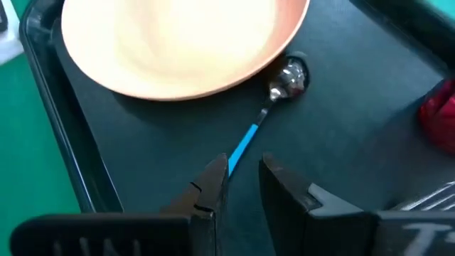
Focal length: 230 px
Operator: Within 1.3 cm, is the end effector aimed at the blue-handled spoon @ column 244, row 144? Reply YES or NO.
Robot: NO
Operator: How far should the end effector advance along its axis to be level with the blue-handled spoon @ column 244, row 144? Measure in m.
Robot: 0.08 m in the pointing direction.
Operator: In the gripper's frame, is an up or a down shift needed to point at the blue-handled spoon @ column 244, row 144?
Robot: Shift down.
